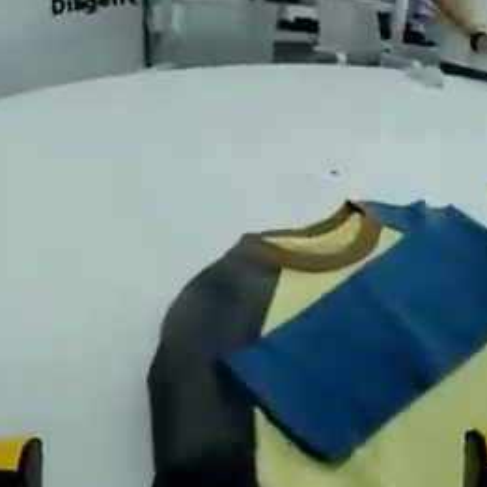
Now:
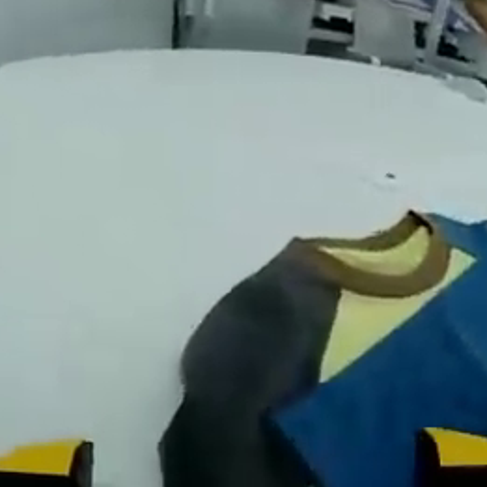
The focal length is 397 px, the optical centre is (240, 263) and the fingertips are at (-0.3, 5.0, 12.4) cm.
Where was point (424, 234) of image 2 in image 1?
[357, 218]
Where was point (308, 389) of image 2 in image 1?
[253, 340]
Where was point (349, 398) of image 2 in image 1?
[286, 345]
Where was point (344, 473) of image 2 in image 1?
[281, 396]
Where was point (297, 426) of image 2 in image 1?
[243, 365]
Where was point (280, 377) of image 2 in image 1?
[231, 333]
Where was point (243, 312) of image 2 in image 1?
[203, 292]
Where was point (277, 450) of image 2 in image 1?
[227, 381]
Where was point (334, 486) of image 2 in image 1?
[273, 405]
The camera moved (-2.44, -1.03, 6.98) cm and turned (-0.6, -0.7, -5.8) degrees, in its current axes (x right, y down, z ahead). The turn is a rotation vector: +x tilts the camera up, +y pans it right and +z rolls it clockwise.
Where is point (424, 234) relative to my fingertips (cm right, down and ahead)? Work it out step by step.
In image 1: (357, 218)
Lens distortion: too large to triangulate
Depth ≈ 27.8 cm
Right of the camera ≈ 14.0 cm
Down from the camera ≈ -2.2 cm
Offset = (right, down, depth) - fingertips = (14.0, -2.2, 27.8) - (-0.3, 5.0, 12.4) = (14.3, -7.2, 15.4) cm
Would closing now pinch that exact spot? no
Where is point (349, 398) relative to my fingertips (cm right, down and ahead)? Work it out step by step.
In image 1: (286, 345)
Lens distortion: too large to triangulate
Depth ≈ 16.7 cm
Right of the camera ≈ 5.0 cm
Down from the camera ≈ 6.1 cm
Offset = (right, down, depth) - fingertips = (5.0, 6.1, 16.7) - (-0.3, 5.0, 12.4) = (5.3, 1.1, 4.3) cm
Would closing now pinch that exact spot? no
